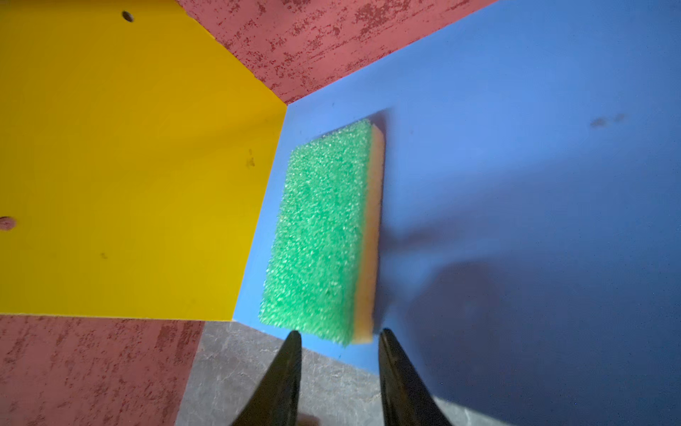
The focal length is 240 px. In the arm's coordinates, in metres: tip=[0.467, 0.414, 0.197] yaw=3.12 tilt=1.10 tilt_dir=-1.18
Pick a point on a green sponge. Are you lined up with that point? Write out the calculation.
Green sponge: pixel (324, 236)
Going straight down, the gripper lands at: (360, 343)
Gap right in the image ≈ -0.017 m
Gap up in the image ≈ 0.051 m
Image right, in the arm's axes = (cos(yaw), sin(yaw)) = (cos(3.12), sin(3.12)) = (-1.000, 0.022)
Image up, in the arm's axes = (-sin(yaw), cos(yaw)) = (-0.022, -1.000)
Move = gap right × image right + gap up × image up = -0.017 × (-1.000, 0.022) + 0.051 × (-0.022, -1.000) = (0.016, -0.051) m
New position = tip + move = (0.467, 0.414) + (0.016, -0.051) = (0.483, 0.363) m
Distance to move = √(0.016² + (-0.051)²) = 0.053 m
Lined up (within 0.02 m)? 0.053 ≥ 0.02, so no
